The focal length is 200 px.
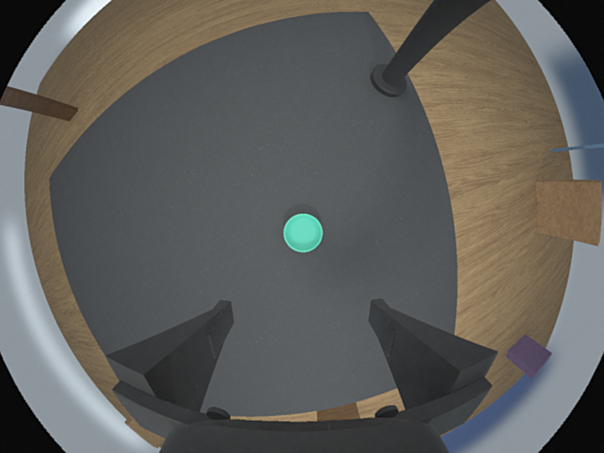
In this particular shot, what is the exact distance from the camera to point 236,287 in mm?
427

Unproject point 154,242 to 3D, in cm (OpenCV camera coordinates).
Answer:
(-36.7, 4.1, 41.4)

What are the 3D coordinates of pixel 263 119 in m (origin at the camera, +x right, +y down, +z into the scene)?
(-0.080, -0.224, 0.381)

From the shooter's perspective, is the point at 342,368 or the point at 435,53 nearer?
the point at 342,368

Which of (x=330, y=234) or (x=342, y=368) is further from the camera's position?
(x=342, y=368)

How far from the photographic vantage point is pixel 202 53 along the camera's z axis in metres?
0.351

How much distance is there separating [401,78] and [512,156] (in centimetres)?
178.5

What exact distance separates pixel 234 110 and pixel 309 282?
1.346 ft

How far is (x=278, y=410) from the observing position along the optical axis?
1.610 ft

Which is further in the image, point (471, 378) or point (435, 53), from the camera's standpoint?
point (435, 53)

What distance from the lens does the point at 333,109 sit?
379 mm

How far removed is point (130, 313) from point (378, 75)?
3.133 feet

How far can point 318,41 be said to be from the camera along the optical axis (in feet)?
1.156

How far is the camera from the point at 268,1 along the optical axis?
85.1cm

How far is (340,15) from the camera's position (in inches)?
13.25

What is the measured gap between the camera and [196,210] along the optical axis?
40.5 centimetres

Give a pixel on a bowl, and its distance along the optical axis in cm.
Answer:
(303, 232), 40.8 cm

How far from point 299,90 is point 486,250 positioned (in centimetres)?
167.3
